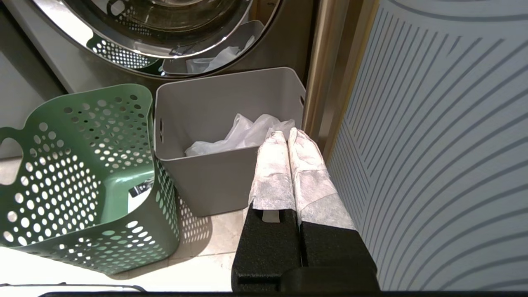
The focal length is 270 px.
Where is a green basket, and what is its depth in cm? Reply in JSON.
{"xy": [82, 173], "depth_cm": 72.8}
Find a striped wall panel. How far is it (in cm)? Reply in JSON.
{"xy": [433, 144], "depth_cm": 21.7}
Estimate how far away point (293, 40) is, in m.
0.68
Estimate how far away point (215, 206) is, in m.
0.72
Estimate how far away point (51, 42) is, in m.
0.62
